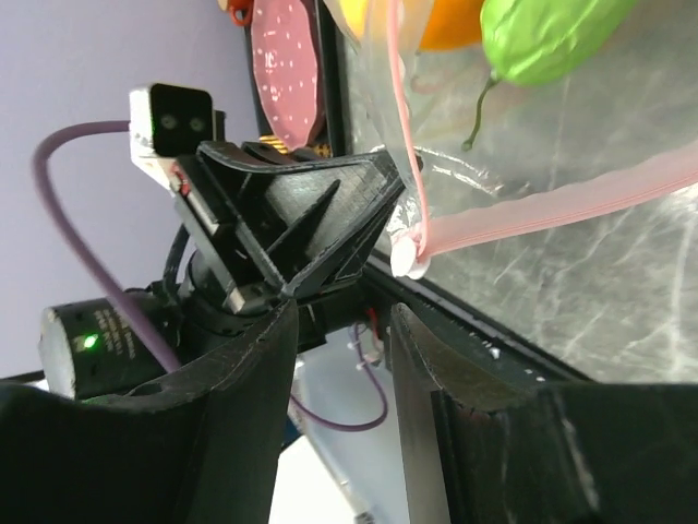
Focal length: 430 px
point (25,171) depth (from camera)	558 mm
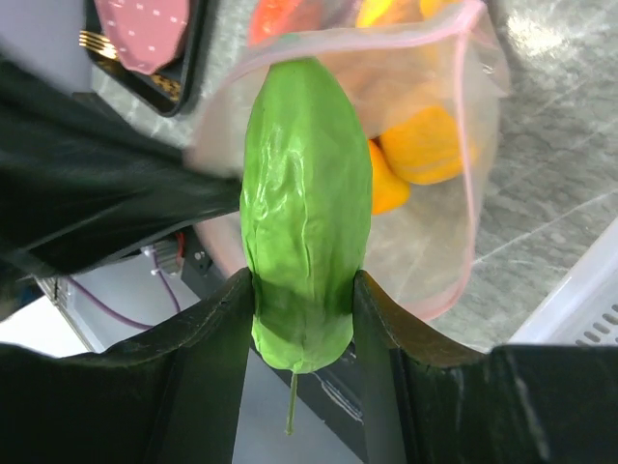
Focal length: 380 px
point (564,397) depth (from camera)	31 mm
